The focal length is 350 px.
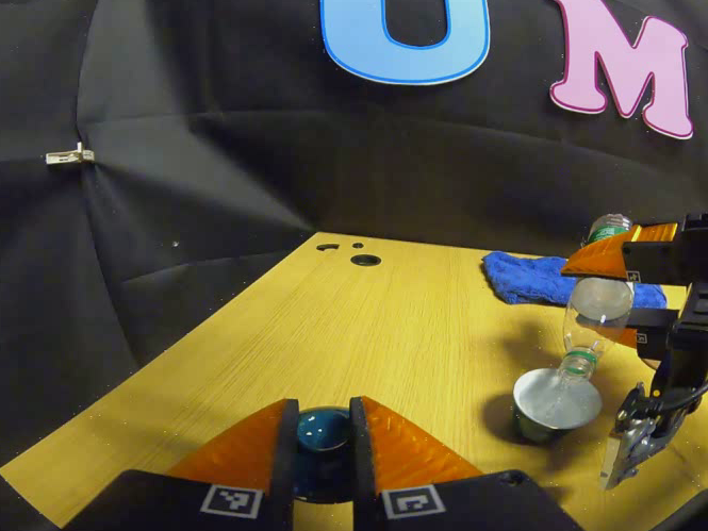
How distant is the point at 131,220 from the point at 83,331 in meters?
0.285

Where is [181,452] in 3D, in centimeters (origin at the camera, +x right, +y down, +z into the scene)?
(-12.5, 16.6, 19.9)

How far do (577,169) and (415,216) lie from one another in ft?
1.136

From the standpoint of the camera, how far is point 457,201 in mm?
620

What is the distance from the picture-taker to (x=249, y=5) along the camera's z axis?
463 millimetres

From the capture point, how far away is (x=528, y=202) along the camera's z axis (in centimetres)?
58.4

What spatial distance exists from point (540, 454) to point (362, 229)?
1.911 ft

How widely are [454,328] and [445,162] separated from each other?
34.6 centimetres

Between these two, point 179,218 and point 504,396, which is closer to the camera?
point 504,396

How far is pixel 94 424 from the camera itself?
199 mm

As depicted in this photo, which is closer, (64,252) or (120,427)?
(120,427)

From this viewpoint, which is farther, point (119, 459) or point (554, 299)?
point (554, 299)

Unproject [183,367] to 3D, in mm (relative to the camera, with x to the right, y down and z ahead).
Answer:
(-169, 121, 301)

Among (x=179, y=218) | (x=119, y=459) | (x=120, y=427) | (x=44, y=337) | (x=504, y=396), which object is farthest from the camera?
(x=179, y=218)

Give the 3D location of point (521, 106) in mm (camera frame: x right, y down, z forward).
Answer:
(306, -310, 493)

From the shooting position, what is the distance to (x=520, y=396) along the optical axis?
244mm

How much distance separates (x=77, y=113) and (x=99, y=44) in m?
0.185

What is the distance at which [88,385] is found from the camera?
53.4cm

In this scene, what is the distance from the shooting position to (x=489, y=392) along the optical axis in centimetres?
30.2

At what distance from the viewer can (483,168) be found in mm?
572

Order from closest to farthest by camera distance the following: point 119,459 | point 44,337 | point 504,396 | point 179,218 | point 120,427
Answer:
point 119,459, point 120,427, point 504,396, point 44,337, point 179,218

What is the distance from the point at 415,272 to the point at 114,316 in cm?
61.5

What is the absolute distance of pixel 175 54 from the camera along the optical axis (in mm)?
521
